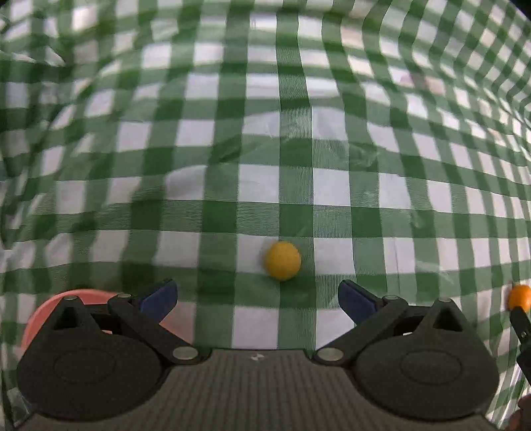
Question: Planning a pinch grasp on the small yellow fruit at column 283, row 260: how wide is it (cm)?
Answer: 3 cm

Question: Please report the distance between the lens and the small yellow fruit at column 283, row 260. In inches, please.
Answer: 7 in

